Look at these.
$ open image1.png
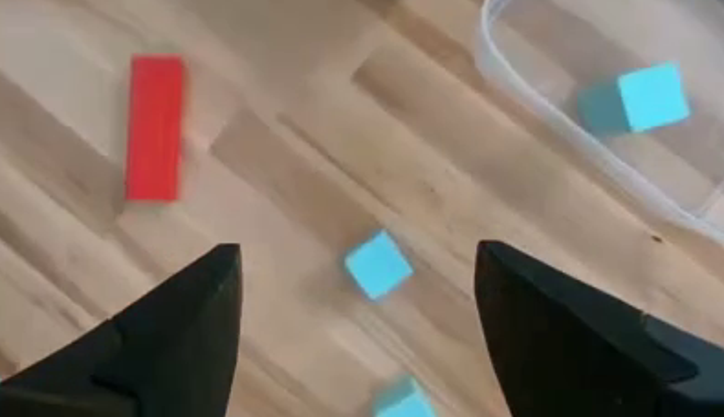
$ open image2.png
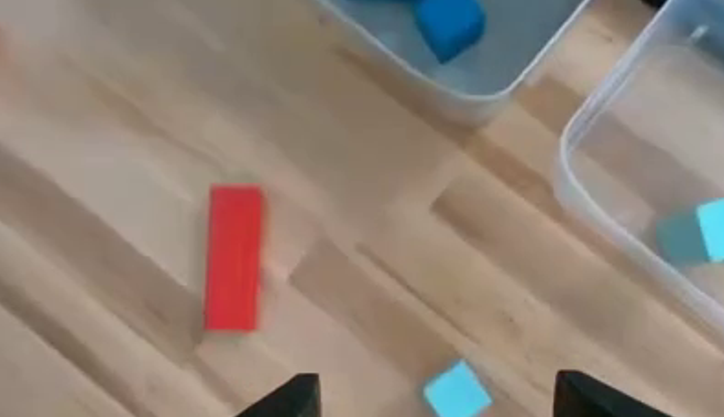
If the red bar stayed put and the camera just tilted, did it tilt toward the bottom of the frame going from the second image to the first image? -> Yes.
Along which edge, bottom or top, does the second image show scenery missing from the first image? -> Top.
